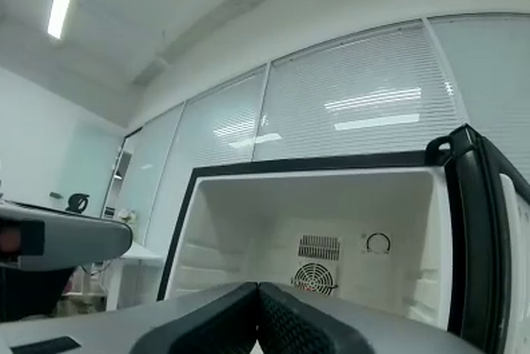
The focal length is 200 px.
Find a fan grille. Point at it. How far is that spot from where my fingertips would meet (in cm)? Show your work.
Where the fingertips would meet: at (245, 278), depth ≈ 10.7 cm
Fan grille: at (314, 277), depth ≈ 38.7 cm
Forward = object depth − fingertip depth = 38.7 − 10.7 = 28.0 cm
Right of the fingertips ≈ 12.3 cm
Down from the fingertips ≈ 14.1 cm
Straight-line distance = √(forward² + right² + down²) = √(28.0² + 12.3² + 14.1²) = 33.7 cm
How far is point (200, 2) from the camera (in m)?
1.785
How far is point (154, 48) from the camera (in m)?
2.460
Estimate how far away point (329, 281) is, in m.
0.370
